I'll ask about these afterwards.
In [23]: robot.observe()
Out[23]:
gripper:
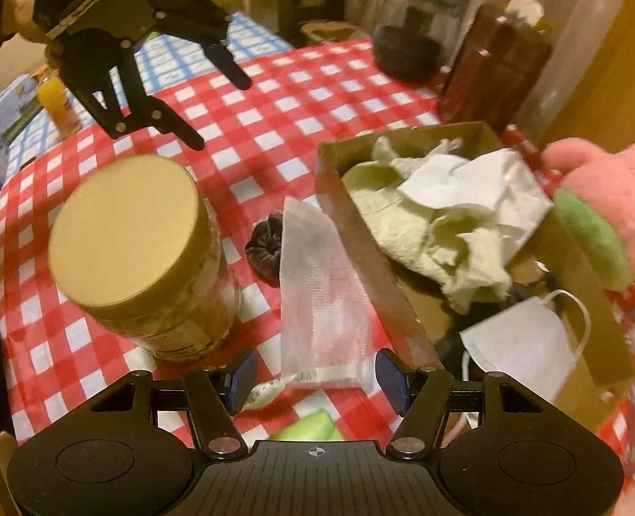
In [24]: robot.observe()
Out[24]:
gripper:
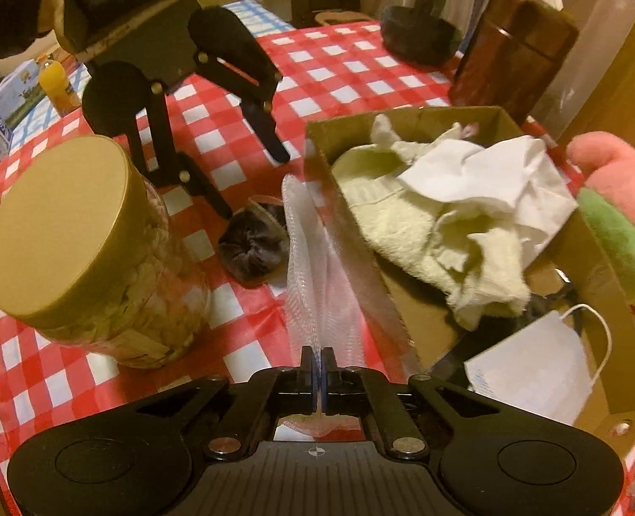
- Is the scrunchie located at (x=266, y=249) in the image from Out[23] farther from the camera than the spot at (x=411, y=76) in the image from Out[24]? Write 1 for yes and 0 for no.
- 0
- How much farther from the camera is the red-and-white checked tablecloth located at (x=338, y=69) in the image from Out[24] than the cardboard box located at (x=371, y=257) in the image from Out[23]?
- 13.4 centimeters.
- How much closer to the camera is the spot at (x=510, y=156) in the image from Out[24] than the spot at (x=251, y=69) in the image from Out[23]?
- 23.4 centimeters.
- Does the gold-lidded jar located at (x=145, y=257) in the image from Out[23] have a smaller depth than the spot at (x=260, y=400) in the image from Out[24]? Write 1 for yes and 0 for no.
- 0
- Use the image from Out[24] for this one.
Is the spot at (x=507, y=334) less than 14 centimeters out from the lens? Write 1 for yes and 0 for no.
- 0
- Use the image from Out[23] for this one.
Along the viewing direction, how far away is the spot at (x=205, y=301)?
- 17.1 centimeters.
